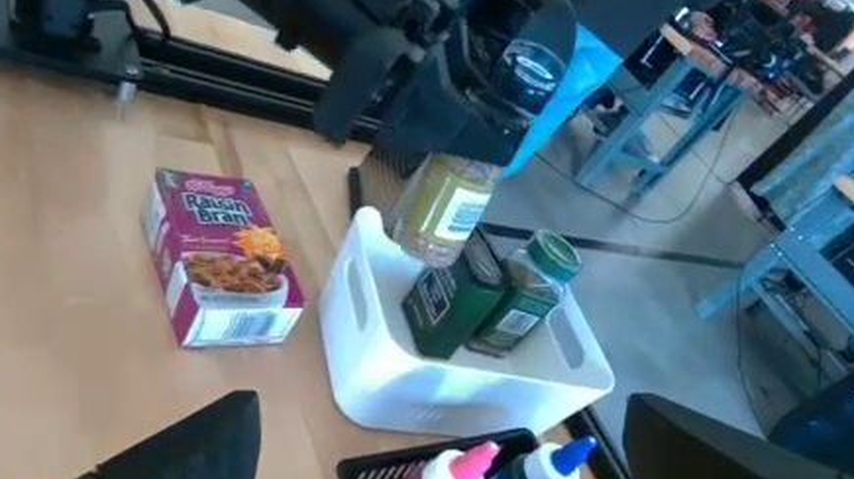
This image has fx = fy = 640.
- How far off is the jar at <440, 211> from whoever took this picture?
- Roughly 38.7 cm
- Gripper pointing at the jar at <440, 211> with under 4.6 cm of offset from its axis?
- Yep
